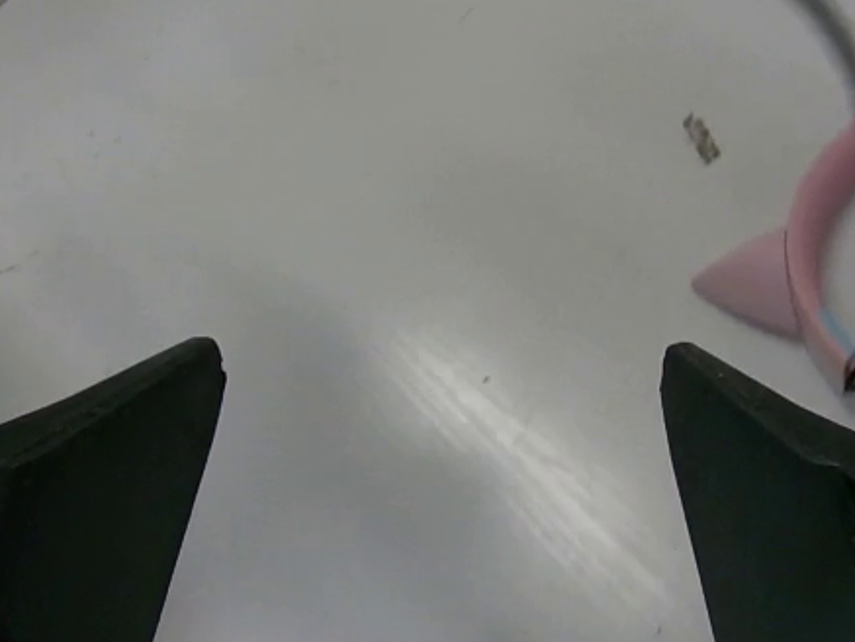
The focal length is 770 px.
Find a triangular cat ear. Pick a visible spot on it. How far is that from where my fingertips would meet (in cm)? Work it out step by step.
Where the fingertips would meet: at (437, 359), depth ~ 14.9 cm
Triangular cat ear: at (744, 284), depth ~ 32.8 cm
Forward = object depth - fingertip depth = 32.8 - 14.9 = 17.9 cm
Right of the fingertips ~ 12.4 cm
Down from the fingertips ~ -0.9 cm
Straight-line distance = sqrt(forward**2 + right**2 + down**2) = sqrt(17.9**2 + 12.4**2 + (-0.9)**2) = 21.8 cm
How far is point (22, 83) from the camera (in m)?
0.568
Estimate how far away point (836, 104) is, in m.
0.375
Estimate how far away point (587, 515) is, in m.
0.311
